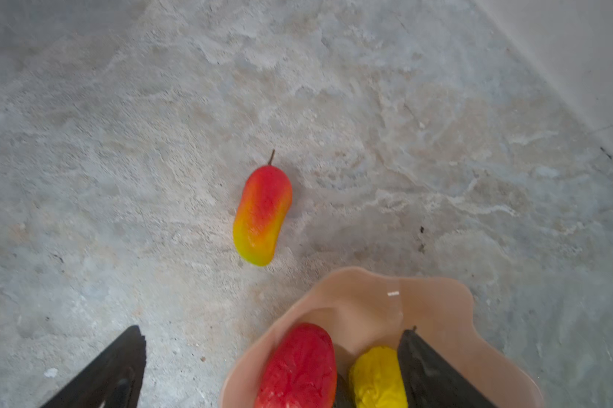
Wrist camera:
Q1. How far must I translate sideways so my jaws align with the red strawberry at (297, 367), in cm?
A1. right by 1.2

Q2. Give me the range from the camera to the red strawberry at (297, 367). Use cm. Number only.
A2. 17.3

Q3. Along the hand's own axes, what displacement gets it to the lumpy yellow fruit at (377, 379), in cm?
A3. right by 7.5, then down by 11.9, then forward by 4.9

